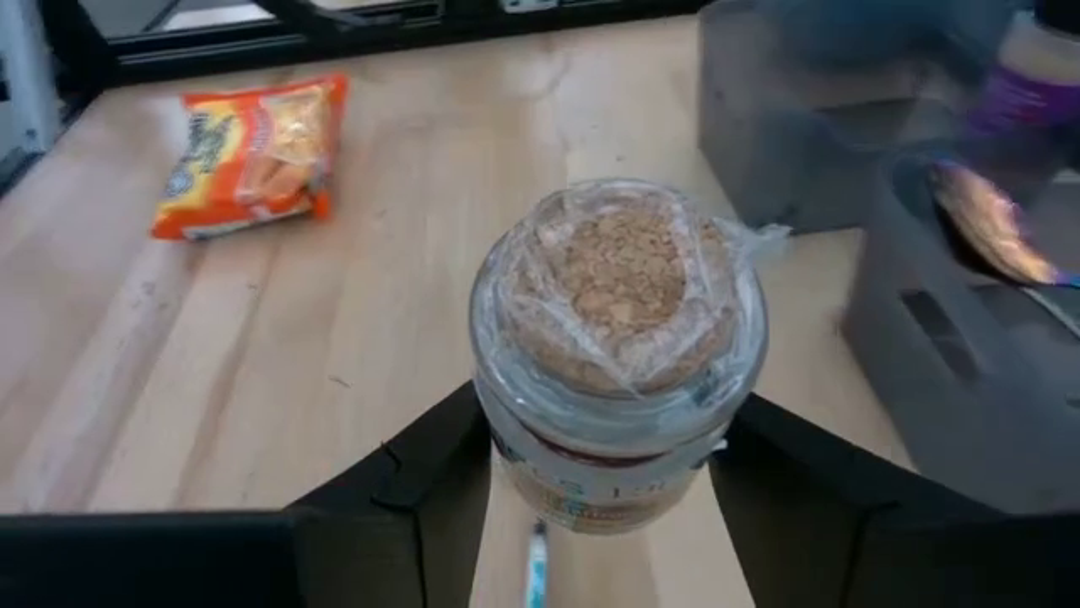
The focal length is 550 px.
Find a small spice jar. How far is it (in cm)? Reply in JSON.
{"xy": [616, 306], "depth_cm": 6.3}
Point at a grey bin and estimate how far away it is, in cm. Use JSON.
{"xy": [966, 352], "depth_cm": 17.8}
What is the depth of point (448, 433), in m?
0.08
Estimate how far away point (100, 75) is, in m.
0.51
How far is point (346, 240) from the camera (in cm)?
33.9
